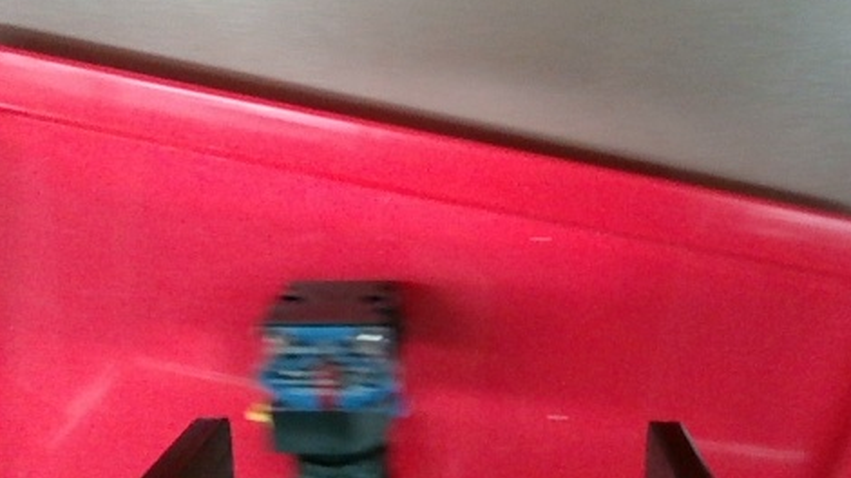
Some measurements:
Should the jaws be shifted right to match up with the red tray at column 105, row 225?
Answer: No
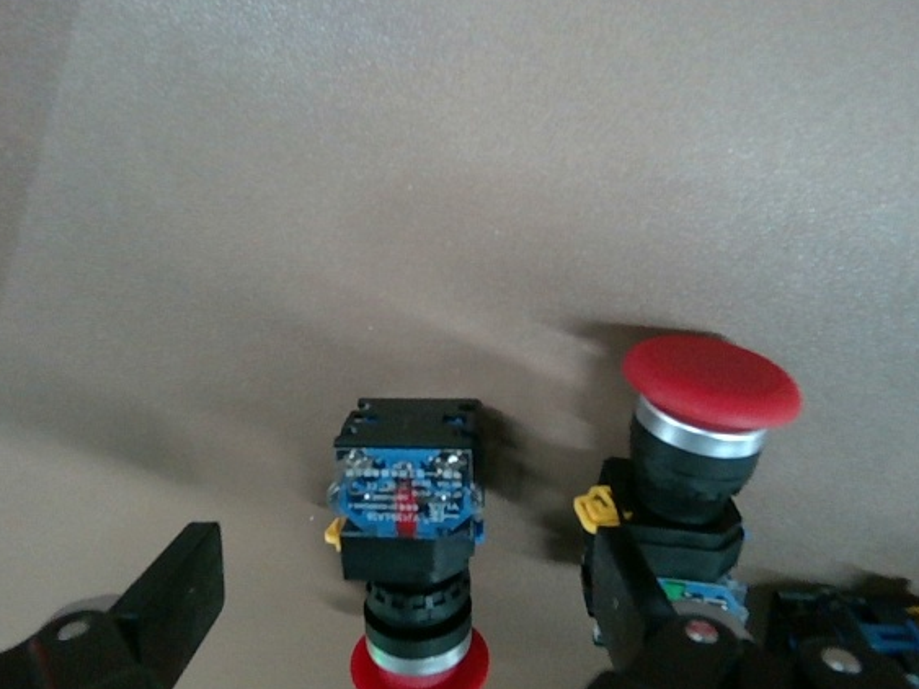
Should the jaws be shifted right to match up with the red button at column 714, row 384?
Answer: Yes
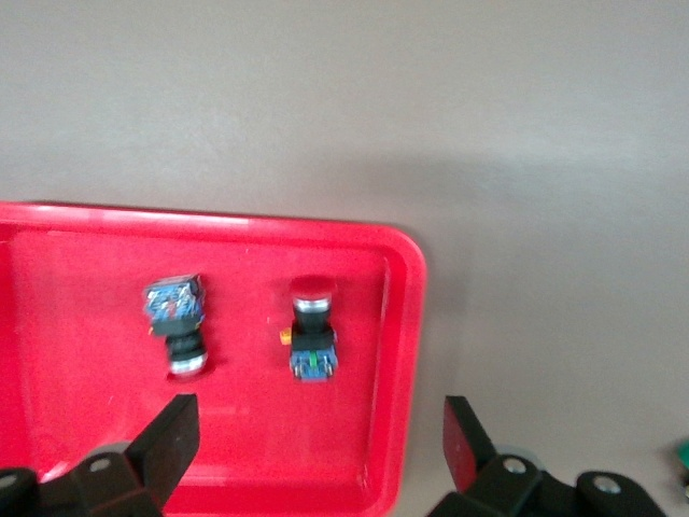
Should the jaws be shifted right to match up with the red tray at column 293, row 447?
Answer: No
